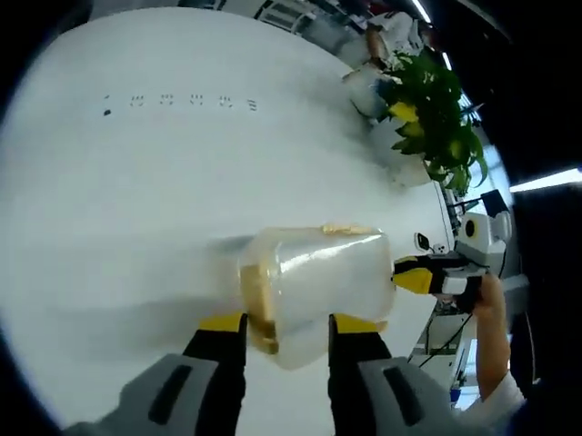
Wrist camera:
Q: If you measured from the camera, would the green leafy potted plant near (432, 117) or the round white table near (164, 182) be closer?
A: The round white table.
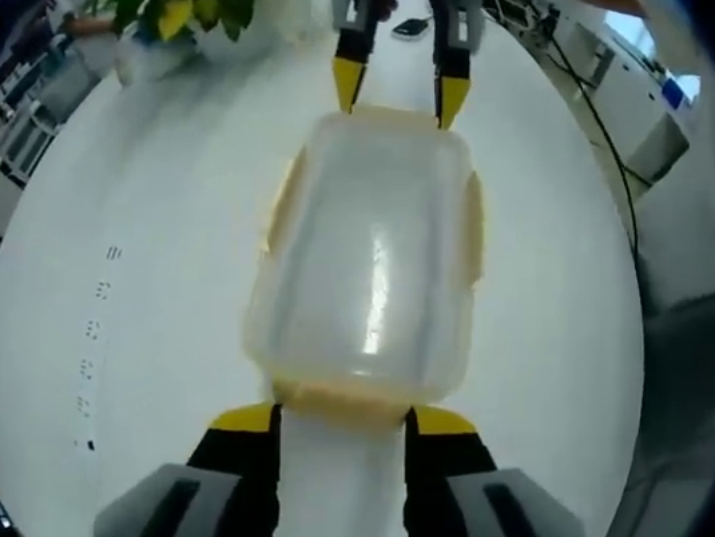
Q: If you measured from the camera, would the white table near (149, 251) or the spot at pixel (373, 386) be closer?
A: The spot at pixel (373, 386).
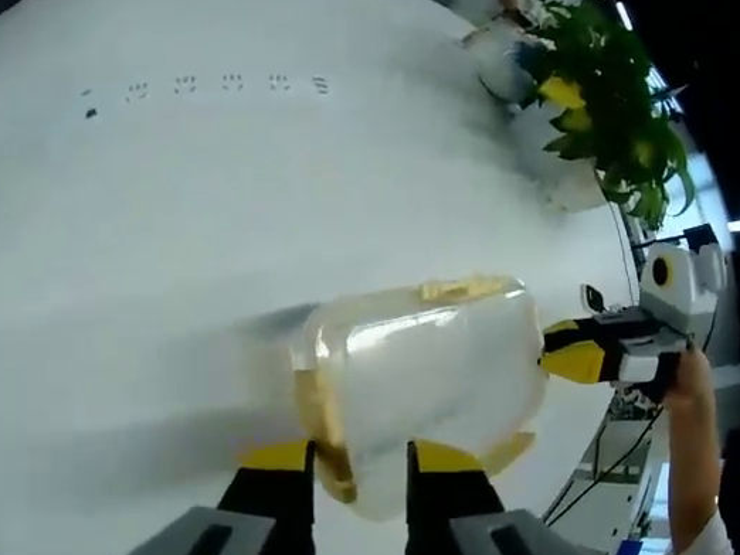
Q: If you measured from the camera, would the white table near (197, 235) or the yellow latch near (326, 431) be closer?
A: The yellow latch.
